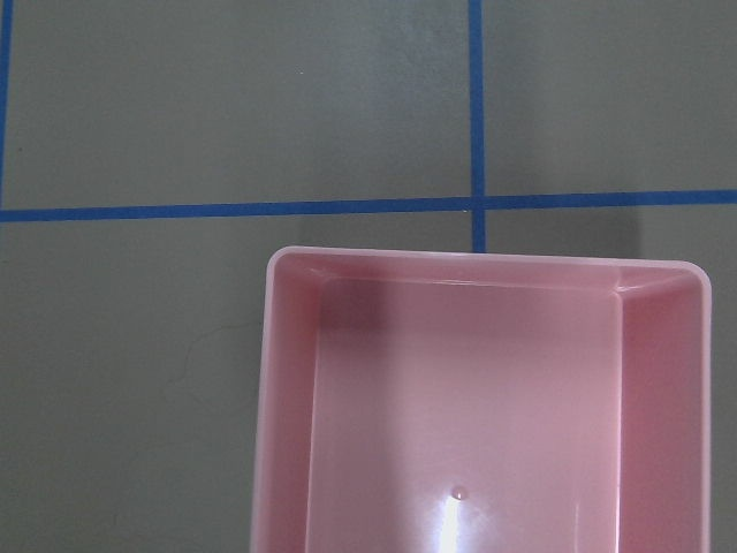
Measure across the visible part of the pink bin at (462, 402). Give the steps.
Real size ~ 24.7 cm
Opposite edges: (259, 400), (708, 403)
Size in pixels = sqrt((708 - 259)**2 + (403 - 400)**2) = 449 px
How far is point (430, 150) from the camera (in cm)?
41.4
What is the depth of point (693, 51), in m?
0.397
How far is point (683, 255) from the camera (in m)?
0.387
